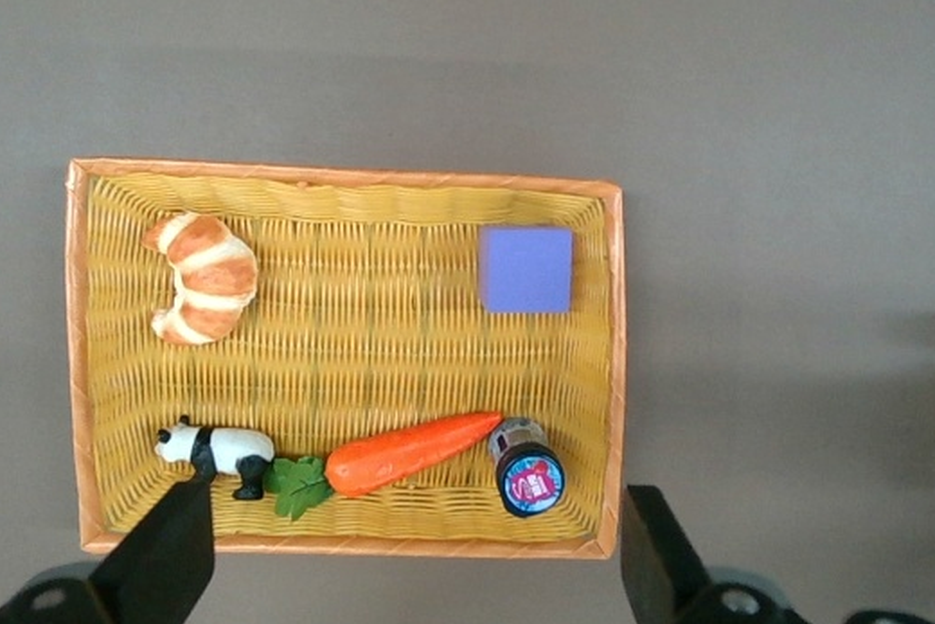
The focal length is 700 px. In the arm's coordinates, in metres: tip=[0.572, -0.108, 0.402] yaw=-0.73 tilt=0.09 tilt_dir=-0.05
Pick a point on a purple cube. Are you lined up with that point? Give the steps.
Purple cube: pixel (524, 259)
Going straight down, the gripper lands at: (415, 324)
Error right in the picture ~ 0.079 m
Error up in the picture ~ 0.052 m
Picture right, in the arm's axes = (cos(yaw), sin(yaw)) = (cos(-0.73), sin(-0.73)) = (0.745, -0.667)
Picture up, in the arm's axes = (-sin(yaw), cos(yaw)) = (0.667, 0.745)
Move = error right * picture right + error up * picture up = 0.079 * (0.745, -0.667) + 0.052 * (0.667, 0.745) = (0.094, -0.014) m
New position = tip + move = (0.572, -0.108) + (0.094, -0.014) = (0.666, -0.122) m
Length of the move = sqrt(0.094**2 + (-0.014)**2) = 0.095 m
Lined up (within 0.02 m)? 0.095 >= 0.02, so no
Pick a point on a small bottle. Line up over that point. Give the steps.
Small bottle: pixel (529, 470)
Going straight down, the gripper lands at: (415, 324)
Error right in the picture ~ 0.078 m
Error up in the picture ~ -0.096 m
Picture right, in the arm's axes = (cos(yaw), sin(yaw)) = (cos(-0.73), sin(-0.73)) = (0.745, -0.667)
Picture up, in the arm's axes = (-sin(yaw), cos(yaw)) = (0.667, 0.745)
Move = error right * picture right + error up * picture up = 0.078 * (0.745, -0.667) + (-0.096) * (0.667, 0.745) = (-0.006, -0.124) m
New position = tip + move = (0.572, -0.108) + (-0.006, -0.124) = (0.566, -0.232) m
Length of the move = sqrt((-0.006)**2 + (-0.124)**2) = 0.124 m
Lined up before the move (within 0.02 m)? 0.124 >= 0.02, so no
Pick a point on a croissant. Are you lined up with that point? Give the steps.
Croissant: pixel (216, 268)
Going straight down, the gripper lands at: (415, 324)
Error right in the picture ~ -0.142 m
Error up in the picture ~ 0.051 m
Picture right, in the arm's axes = (cos(yaw), sin(yaw)) = (cos(-0.73), sin(-0.73)) = (0.745, -0.667)
Picture up, in the arm's axes = (-sin(yaw), cos(yaw)) = (0.667, 0.745)
Move = error right * picture right + error up * picture up = -0.142 * (0.745, -0.667) + 0.051 * (0.667, 0.745) = (-0.072, 0.133) m
New position = tip + move = (0.572, -0.108) + (-0.072, 0.133) = (0.500, 0.025) m
Length of the move = sqrt((-0.072)**2 + 0.133**2) = 0.151 m
Lined up (within 0.02 m)? 0.151 >= 0.02, so no
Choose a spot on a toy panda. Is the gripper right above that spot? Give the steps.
Toy panda: pixel (213, 448)
Going straight down, the gripper lands at: (415, 324)
Error right in the picture ~ -0.156 m
Error up in the picture ~ -0.088 m
Picture right, in the arm's axes = (cos(yaw), sin(yaw)) = (cos(-0.73), sin(-0.73)) = (0.745, -0.667)
Picture up, in the arm's axes = (-sin(yaw), cos(yaw)) = (0.667, 0.745)
Move = error right * picture right + error up * picture up = -0.156 * (0.745, -0.667) + (-0.088) * (0.667, 0.745) = (-0.175, 0.038) m
New position = tip + move = (0.572, -0.108) + (-0.175, 0.038) = (0.397, -0.070) m
Length of the move = sqrt((-0.175)**2 + 0.038**2) = 0.179 m
Lined up (within 0.02 m)? 0.179 >= 0.02, so no
